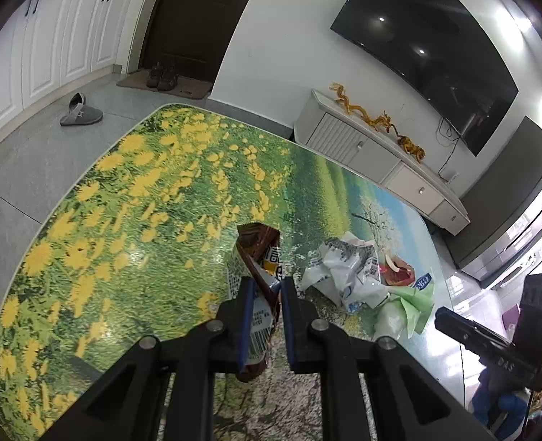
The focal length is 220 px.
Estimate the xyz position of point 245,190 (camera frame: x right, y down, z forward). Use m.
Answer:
(-0.029, -0.033, 0.243)

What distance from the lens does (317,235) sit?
24.5 cm

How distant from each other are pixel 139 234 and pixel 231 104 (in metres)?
1.40

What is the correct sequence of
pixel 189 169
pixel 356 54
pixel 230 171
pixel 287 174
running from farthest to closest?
pixel 356 54, pixel 287 174, pixel 230 171, pixel 189 169

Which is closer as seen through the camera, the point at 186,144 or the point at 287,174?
the point at 186,144

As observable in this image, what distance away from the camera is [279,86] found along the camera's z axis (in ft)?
3.93

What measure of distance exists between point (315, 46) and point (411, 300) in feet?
4.46

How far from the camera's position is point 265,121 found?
53.88 inches

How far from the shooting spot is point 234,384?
118 mm

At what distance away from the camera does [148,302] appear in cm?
13.1

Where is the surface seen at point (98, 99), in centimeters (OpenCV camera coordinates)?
(-117.2, -83.7, 98.7)

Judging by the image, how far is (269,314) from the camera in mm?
114

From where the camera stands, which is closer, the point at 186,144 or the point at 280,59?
the point at 186,144

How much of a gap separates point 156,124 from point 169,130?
2.7 cm

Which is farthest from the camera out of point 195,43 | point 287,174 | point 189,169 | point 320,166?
point 195,43

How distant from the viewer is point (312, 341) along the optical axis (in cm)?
7.2

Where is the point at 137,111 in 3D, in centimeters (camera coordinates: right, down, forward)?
(-81.0, -67.0, 104.5)

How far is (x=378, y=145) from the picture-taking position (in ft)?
3.66

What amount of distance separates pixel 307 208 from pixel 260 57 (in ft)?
4.11

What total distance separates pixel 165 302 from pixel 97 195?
0.407 ft

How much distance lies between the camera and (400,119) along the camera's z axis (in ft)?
4.02

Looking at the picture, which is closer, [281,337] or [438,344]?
[281,337]

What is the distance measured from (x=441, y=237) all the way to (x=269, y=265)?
234.8 cm
